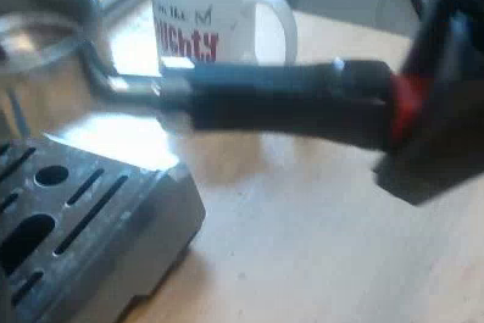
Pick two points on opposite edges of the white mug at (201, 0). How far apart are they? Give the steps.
Real size: about 10.1 cm
Edge pixels: (152, 0), (285, 2)
Size in the image = sqrt((285 - 152)^2 + (2 - 0)^2) = 133 px
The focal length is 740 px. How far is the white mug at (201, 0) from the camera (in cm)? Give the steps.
Distance = focal length * real size / size in the image = 740 * 10.1 / 133 = 56.2 cm
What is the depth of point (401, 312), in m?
0.420
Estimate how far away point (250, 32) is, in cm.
57.4
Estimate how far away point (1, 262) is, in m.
0.374
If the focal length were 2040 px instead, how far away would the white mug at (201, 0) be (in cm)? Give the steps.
Distance = focal length * real size / size in the image = 2040 * 10.1 / 133 = 154.9 cm
